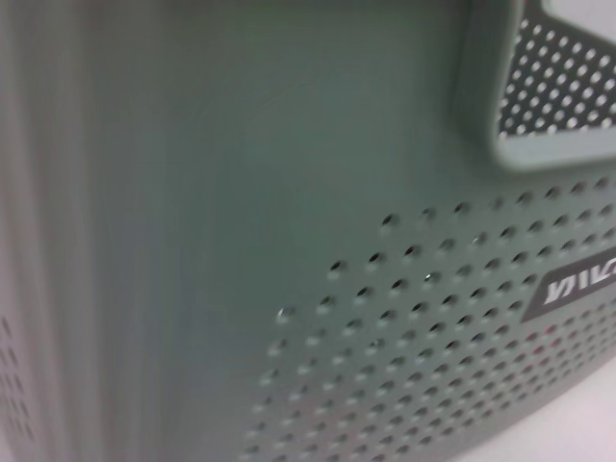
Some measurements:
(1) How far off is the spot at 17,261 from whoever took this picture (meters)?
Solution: 0.113 m
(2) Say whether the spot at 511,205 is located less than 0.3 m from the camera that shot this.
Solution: yes
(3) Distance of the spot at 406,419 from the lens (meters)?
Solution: 0.190 m
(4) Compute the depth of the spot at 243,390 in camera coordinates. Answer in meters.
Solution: 0.138 m
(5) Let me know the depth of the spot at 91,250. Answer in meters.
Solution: 0.102 m
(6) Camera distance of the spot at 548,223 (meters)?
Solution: 0.156 m
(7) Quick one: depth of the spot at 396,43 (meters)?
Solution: 0.096 m
